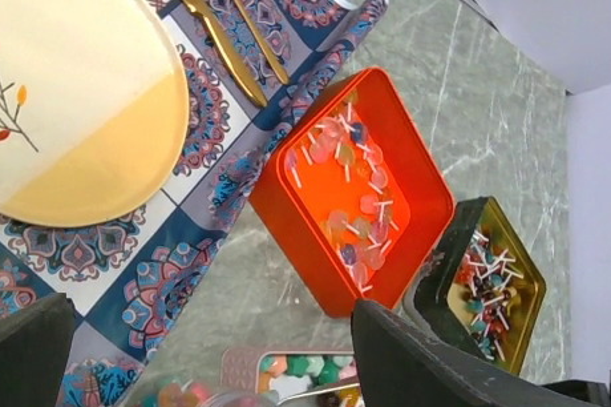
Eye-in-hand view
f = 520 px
lateral move to align with the cream plate located at 37,79 ... left 132 millimeters
lateral correction for the orange tray located at 294,198 ... right 54 millimeters
